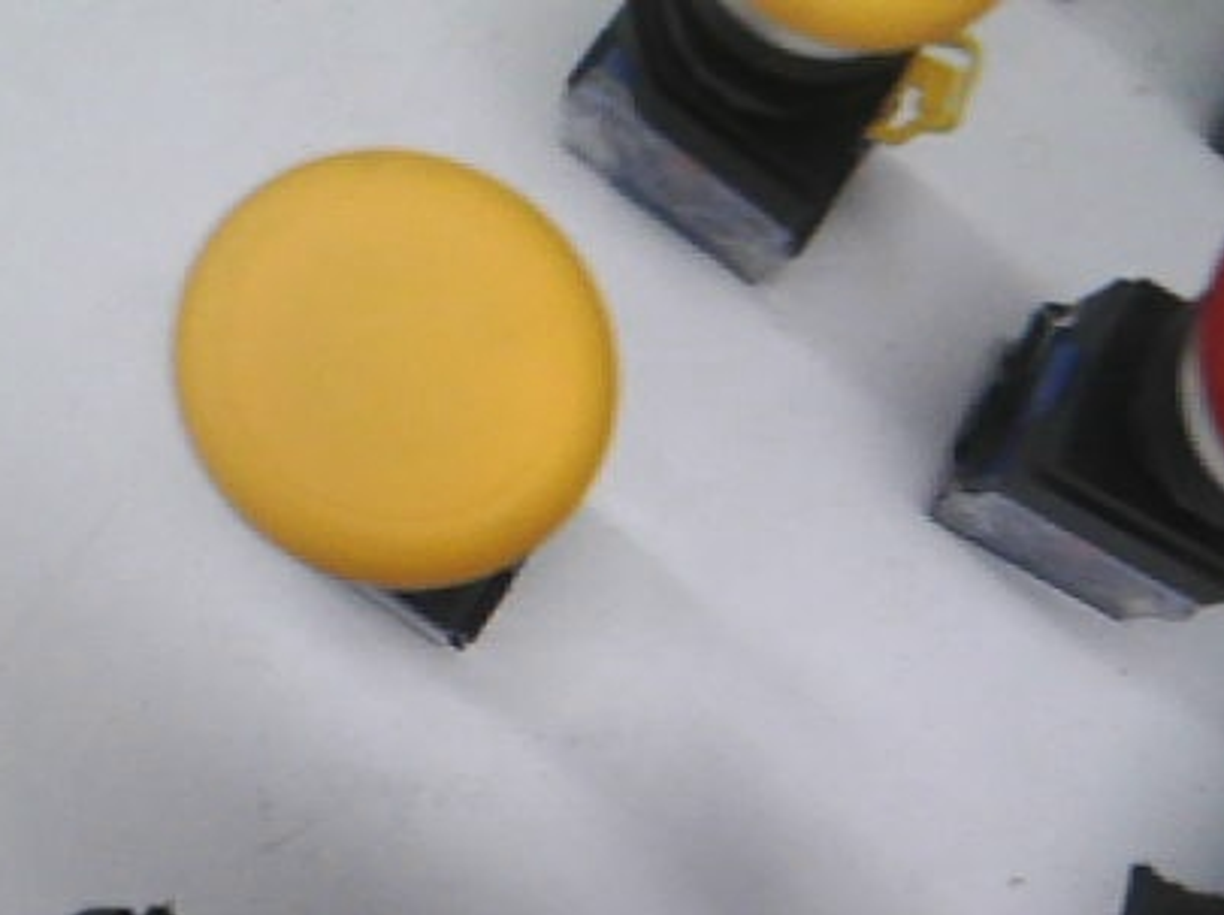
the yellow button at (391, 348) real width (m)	0.04
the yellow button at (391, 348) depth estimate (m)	0.13
